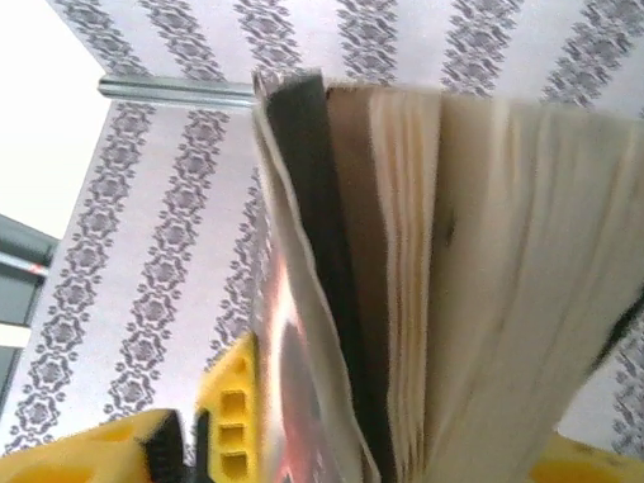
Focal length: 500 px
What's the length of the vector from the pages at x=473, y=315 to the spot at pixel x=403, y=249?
0.011 meters
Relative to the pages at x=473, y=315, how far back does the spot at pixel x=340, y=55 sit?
0.623 meters
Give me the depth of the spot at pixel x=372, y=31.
0.626 meters
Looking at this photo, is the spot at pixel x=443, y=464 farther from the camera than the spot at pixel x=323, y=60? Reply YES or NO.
NO
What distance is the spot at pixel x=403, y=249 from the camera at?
0.062 meters
